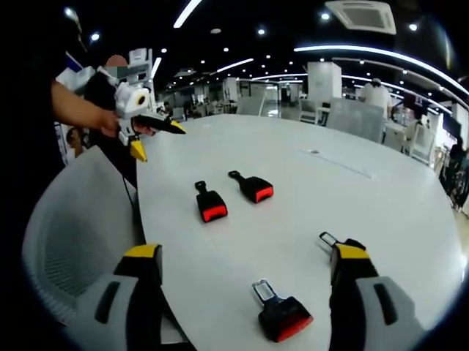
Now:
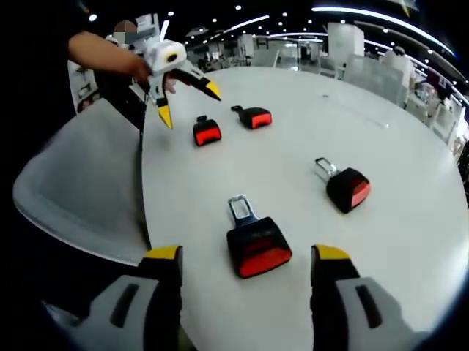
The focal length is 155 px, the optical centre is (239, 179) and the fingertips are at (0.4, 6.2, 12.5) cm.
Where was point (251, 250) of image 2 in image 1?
[282, 326]
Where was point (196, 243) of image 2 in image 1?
[229, 325]
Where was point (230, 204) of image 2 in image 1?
[254, 288]
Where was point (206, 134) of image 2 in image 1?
[213, 212]
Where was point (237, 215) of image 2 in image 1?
[263, 297]
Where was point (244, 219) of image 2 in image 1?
[270, 300]
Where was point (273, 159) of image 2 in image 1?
[281, 237]
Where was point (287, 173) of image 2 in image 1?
[296, 250]
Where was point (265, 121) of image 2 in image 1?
[268, 194]
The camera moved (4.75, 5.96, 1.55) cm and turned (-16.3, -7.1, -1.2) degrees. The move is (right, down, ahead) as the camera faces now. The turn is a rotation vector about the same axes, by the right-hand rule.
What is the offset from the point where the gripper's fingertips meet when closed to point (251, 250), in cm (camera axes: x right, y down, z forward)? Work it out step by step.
Match in image 1: (282, 326)
Lens distortion: too large to triangulate
Depth ≈ 11.6 cm
Right of the camera ≈ 0.9 cm
Down from the camera ≈ 5.7 cm
From the fingertips = (right, down, depth) - fingertips = (0.9, 5.7, 11.6) - (0.4, 6.2, 12.5) = (0.5, -0.5, -0.9) cm
Between the fingers? yes
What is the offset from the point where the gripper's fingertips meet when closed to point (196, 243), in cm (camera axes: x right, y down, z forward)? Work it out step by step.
Match in image 1: (229, 325)
Lens distortion: noticeable, but triangulation still works here
With the camera's turn undone = (229, 325) rotated by (16.3, 7.1, 1.2) degrees = (246, 258)
Disparity in x = 246 - 196 = 50 px
Pixels from centre = 246 - 239 = 7 px
Depth = (focal length · move right - pixels from centre · move ahead) / disparity = (155 · 4.75 - 7 · 1.55) / 50 = (736.25 - 10.85) / 50 = 725.4 / 50 = 14.5 cm
Right of the camera ≈ -4.5 cm
Down from the camera ≈ 6.6 cm
From the fingertips = (right, down, depth) - fingertips = (-4.5, 6.6, 14.5) - (0.4, 6.2, 12.5) = (-4.9, 0.4, 2.0) cm
Between the fingers? no
